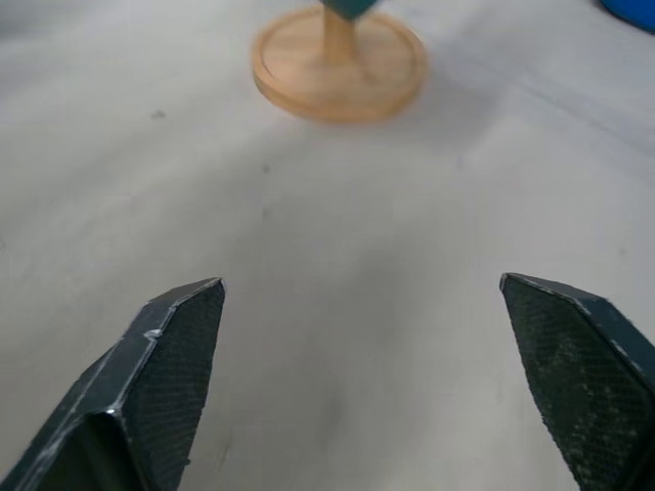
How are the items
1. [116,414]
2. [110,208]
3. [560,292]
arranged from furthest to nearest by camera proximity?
[110,208]
[560,292]
[116,414]

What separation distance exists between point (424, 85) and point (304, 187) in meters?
0.119

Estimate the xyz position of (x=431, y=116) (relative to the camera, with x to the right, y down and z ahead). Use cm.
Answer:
(6.8, -8.1, 25.1)

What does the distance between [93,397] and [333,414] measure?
0.091 metres

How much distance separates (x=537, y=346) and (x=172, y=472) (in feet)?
0.248

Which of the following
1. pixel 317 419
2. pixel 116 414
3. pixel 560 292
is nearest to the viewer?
pixel 116 414

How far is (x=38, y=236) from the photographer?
196 millimetres

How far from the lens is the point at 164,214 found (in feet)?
0.672

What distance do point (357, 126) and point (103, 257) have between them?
15.7cm

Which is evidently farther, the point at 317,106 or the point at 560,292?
the point at 317,106

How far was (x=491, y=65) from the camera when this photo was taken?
28.0 cm

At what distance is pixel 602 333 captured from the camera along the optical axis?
2.64 inches

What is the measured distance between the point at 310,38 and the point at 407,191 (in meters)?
0.135

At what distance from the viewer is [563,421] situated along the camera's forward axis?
7.6 cm

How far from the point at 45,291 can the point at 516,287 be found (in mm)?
192

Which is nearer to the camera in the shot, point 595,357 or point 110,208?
point 595,357

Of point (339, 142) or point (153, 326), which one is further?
point (339, 142)

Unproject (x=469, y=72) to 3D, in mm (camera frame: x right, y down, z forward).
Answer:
(101, -119, 276)

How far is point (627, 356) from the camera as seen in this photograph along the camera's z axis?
62mm

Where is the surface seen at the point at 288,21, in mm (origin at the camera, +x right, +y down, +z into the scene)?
(-24, -157, 281)

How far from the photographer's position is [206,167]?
22.3cm

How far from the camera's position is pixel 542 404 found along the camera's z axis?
83 millimetres

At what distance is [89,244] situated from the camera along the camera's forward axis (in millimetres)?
195
